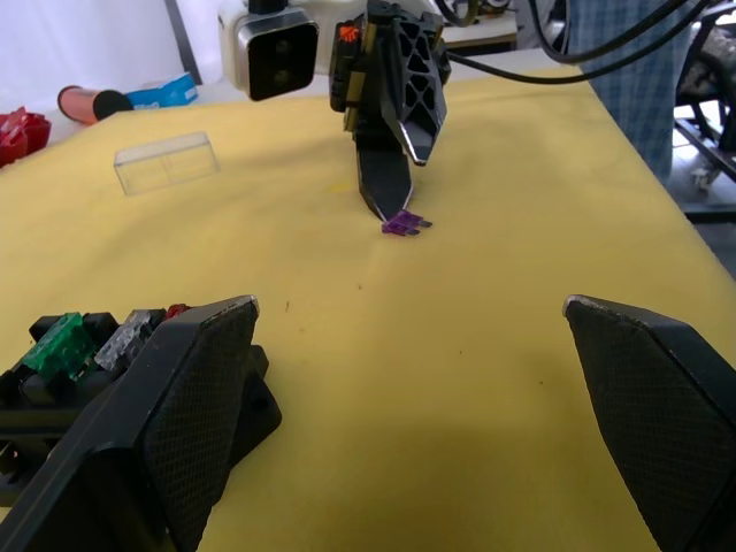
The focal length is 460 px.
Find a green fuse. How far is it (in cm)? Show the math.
Location: (59, 340)
Opposite edges: (41, 378), (85, 328)
Apparent size = √((85 - 41)² + (378 - 328)²) = 67 px
Real size ≈ 1.8 cm
Distance from the camera = focal length × real size / apparent size = 460 × 1.8 / 67 = 12.4 cm
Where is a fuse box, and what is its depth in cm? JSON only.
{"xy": [68, 380], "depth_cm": 11.9}
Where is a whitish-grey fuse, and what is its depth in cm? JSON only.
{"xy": [133, 336], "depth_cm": 12.0}
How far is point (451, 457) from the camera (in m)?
0.110
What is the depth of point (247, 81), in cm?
22.9
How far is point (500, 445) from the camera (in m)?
0.109
